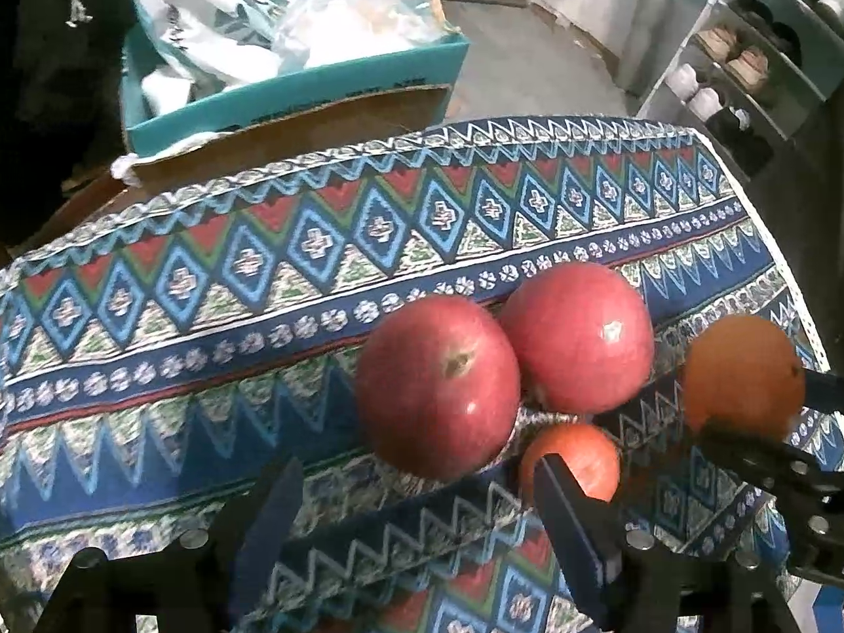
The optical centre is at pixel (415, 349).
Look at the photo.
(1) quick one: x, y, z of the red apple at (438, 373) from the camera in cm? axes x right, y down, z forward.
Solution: (0.8, 0.7, 13.9)
